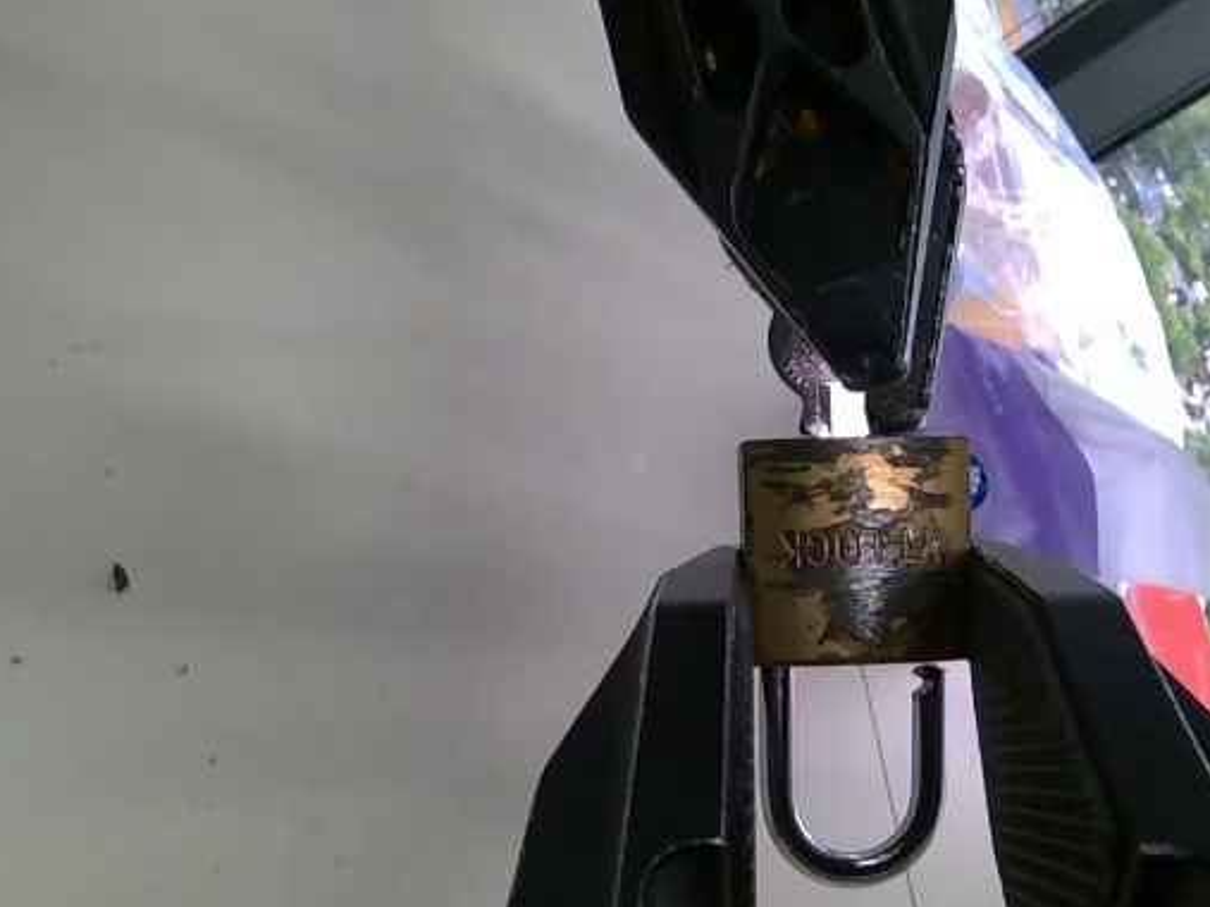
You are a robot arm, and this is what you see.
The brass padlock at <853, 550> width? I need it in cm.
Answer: Around 2.4 cm across.
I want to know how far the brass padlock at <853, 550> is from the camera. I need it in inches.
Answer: I'd say 3.8 in.
